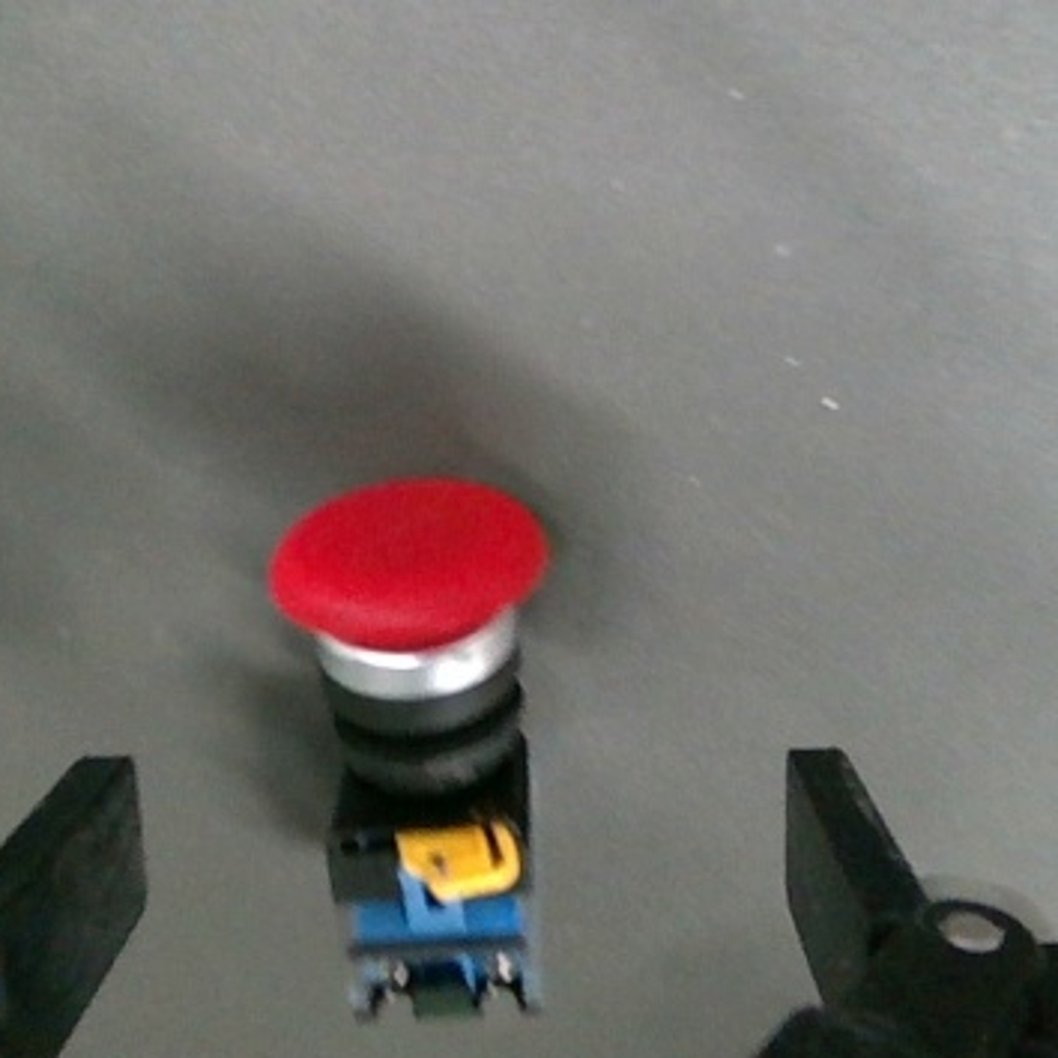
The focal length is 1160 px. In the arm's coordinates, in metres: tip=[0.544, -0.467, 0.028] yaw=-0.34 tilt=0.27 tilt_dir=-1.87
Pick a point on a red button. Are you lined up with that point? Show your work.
Red button: pixel (413, 560)
Spot straight below the gripper: (468, 833)
Offset right in the image: about -0.006 m
Offset up in the image: about 0.040 m
Image right, in the arm's axes = (cos(yaw), sin(yaw)) = (cos(-0.34), sin(-0.34)) = (0.943, -0.333)
Image up, in the arm's axes = (-sin(yaw), cos(yaw)) = (0.333, 0.943)
Move = offset right * image right + offset up * image up = -0.006 * (0.943, -0.333) + 0.040 * (0.333, 0.943) = (0.008, 0.040) m
Goal = tip + move = (0.544, -0.467) + (0.008, 0.040) = (0.552, -0.427) m
Length of the move = sqrt(0.008^2 + 0.040^2) = 0.041 m
Lined up (within 0.02 m)? 0.041 >= 0.02, so no
